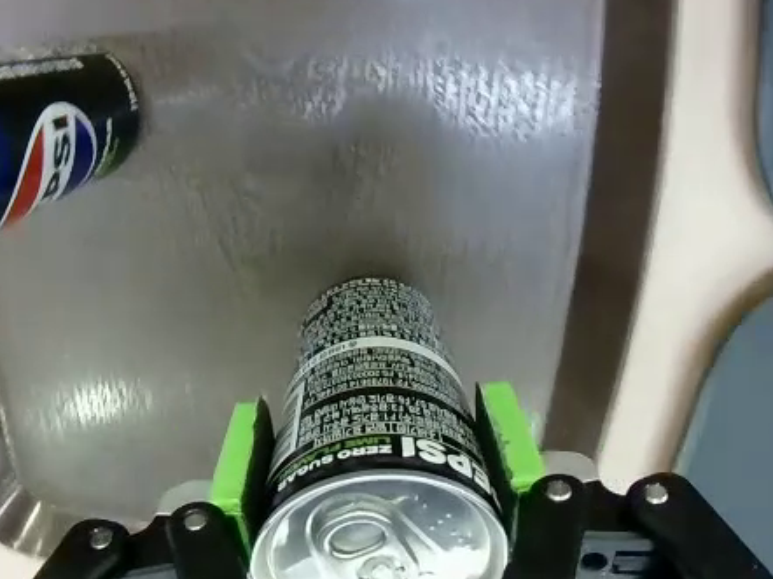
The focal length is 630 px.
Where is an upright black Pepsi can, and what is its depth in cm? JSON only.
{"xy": [373, 411], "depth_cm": 11.8}
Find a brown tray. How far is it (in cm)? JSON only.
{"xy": [235, 191], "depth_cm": 22.5}
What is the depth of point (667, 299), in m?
0.24
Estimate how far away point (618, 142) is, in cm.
20.5
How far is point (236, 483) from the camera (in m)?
0.11
